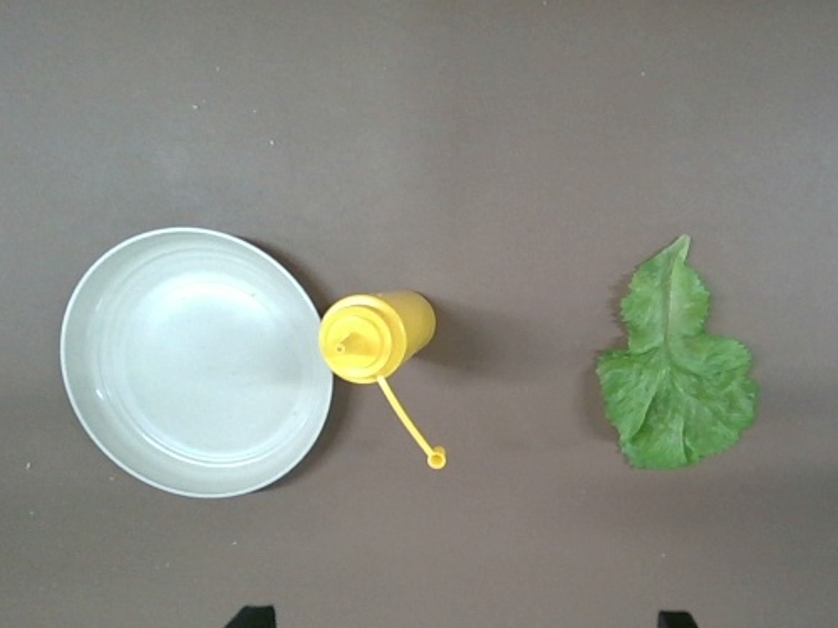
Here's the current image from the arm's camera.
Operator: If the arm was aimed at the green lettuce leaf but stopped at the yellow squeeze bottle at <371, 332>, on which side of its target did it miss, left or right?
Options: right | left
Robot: left
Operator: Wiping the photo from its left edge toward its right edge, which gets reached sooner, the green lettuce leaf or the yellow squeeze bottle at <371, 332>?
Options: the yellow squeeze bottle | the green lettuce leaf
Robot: the yellow squeeze bottle
